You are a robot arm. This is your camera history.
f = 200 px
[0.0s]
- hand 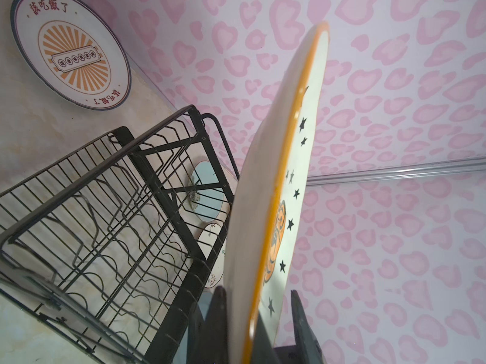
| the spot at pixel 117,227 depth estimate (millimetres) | 430 |
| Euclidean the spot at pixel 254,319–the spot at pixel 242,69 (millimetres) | 555 |
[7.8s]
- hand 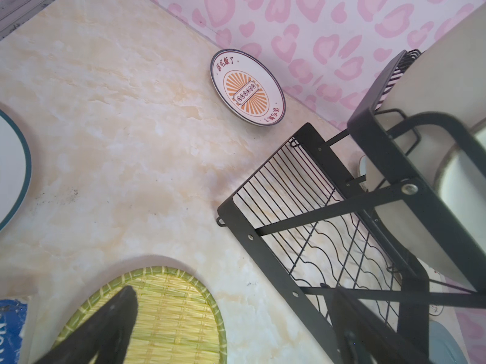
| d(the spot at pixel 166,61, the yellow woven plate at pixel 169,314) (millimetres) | 410 |
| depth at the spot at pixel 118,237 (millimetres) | 249 |
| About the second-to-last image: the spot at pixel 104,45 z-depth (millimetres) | 430 |
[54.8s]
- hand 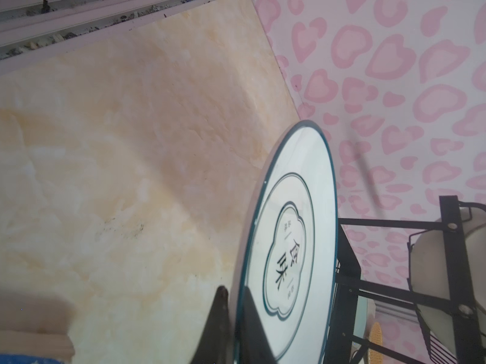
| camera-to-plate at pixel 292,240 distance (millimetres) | 164 |
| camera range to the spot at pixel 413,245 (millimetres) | 303 |
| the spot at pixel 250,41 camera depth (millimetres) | 398 |
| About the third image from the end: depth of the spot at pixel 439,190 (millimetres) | 726 |
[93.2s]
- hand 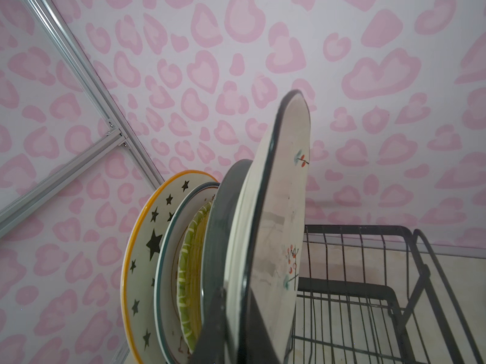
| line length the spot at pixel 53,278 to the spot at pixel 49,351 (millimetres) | 146 |
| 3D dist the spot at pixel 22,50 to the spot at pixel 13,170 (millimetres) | 231 |
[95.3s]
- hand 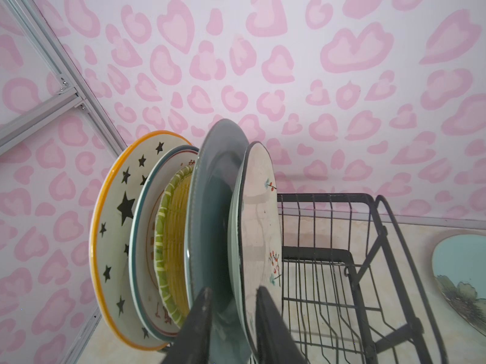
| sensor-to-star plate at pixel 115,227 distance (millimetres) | 154 |
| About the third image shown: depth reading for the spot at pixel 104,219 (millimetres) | 199 |
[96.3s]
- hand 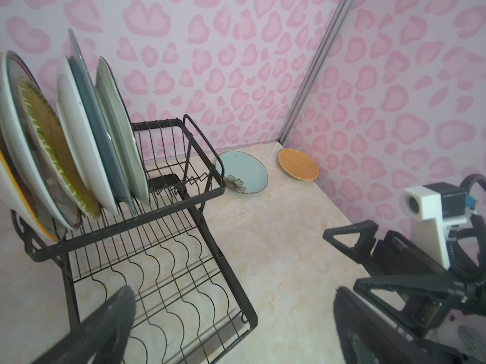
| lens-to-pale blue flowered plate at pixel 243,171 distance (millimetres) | 767 |
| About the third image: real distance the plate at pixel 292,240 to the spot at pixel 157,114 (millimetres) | 208 |
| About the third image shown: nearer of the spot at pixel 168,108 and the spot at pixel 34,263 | spot at pixel 34,263 |
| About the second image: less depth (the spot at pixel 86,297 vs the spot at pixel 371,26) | spot at pixel 86,297 |
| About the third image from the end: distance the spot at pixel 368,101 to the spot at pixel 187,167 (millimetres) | 462 |
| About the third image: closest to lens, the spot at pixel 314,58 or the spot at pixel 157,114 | spot at pixel 157,114 |
